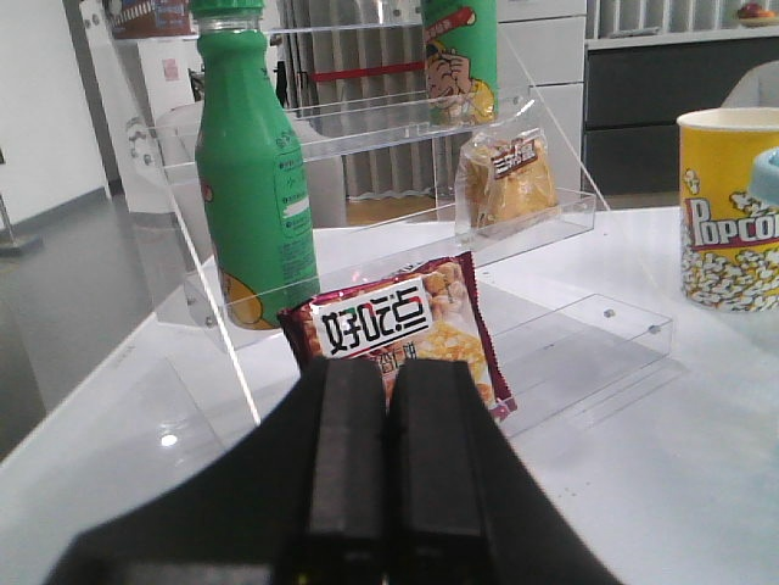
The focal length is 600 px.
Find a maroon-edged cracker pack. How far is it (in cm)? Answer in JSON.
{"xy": [402, 323], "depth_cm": 38.0}
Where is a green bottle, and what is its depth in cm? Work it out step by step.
Location: (253, 183)
Edge pixels: (198, 169), (302, 153)
Apparent span = √((302 − 198)² + (169 − 153)²) = 105 px
Physical span ≈ 6.4 cm
Depth = focal length × physical span / apparent span = 600 × 6.4 / 105 = 36.6 cm
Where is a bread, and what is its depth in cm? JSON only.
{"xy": [505, 179], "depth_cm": 48.1}
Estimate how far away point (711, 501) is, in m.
0.352
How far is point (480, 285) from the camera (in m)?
0.693
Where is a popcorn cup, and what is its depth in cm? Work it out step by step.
Location: (729, 207)
Edge pixels: (727, 109), (727, 311)
Apparent span = 311 − 109 = 202 px
Physical span ≈ 19.6 cm
Depth = focal length × physical span / apparent span = 600 × 19.6 / 202 = 58.2 cm
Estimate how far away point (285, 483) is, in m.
0.076
